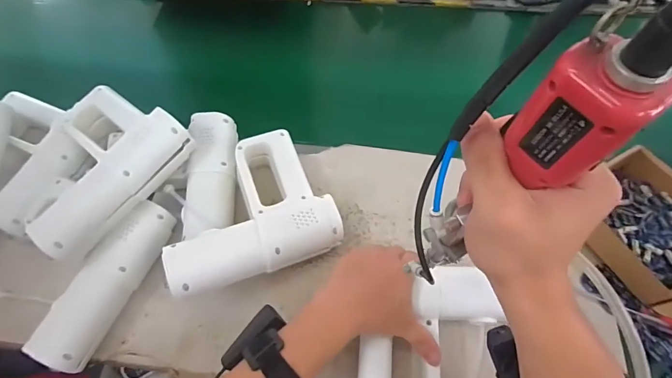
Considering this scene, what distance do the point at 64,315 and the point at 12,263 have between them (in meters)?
0.149

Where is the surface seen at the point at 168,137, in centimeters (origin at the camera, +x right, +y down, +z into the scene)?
(-21.4, -6.6, 47.1)

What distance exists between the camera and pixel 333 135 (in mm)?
1109

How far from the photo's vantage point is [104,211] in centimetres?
44.2

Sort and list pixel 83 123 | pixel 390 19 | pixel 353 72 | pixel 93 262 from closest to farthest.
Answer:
pixel 93 262 → pixel 83 123 → pixel 390 19 → pixel 353 72

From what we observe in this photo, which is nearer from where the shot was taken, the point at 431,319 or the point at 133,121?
the point at 431,319

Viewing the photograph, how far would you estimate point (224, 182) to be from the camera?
501 mm

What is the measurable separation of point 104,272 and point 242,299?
173mm

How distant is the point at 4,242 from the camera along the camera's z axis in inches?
19.60

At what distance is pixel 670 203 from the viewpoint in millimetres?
487

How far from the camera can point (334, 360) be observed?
432mm

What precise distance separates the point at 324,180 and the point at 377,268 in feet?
0.626

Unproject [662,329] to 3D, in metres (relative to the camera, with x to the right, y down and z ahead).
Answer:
(0.380, 0.164, 0.431)

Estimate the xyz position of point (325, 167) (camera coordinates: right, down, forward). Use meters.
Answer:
(-0.016, -0.033, 0.567)

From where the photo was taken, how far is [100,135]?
55.5 centimetres

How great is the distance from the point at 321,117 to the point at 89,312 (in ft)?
2.546

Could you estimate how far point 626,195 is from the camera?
1.605ft

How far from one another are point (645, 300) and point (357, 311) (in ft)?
1.149

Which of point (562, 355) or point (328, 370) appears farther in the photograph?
point (328, 370)

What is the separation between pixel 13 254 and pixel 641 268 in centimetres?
79.8

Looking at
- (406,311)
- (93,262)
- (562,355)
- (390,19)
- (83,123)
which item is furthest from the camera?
(390,19)

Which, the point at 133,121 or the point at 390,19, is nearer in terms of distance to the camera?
the point at 133,121

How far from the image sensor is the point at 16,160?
22.60 inches
